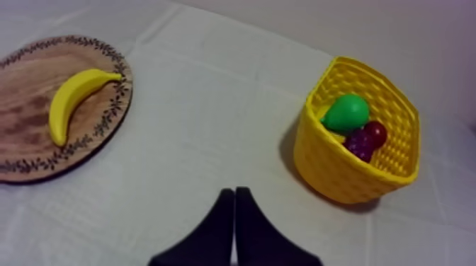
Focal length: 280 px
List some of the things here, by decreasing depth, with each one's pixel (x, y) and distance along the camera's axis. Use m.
- red toy fruit: [377, 131]; 0.429 m
- green toy fruit: [349, 112]; 0.427 m
- round wooden board: [30, 76]; 0.354 m
- yellow toy banana: [86, 83]; 0.340 m
- yellow basket: [320, 158]; 0.318 m

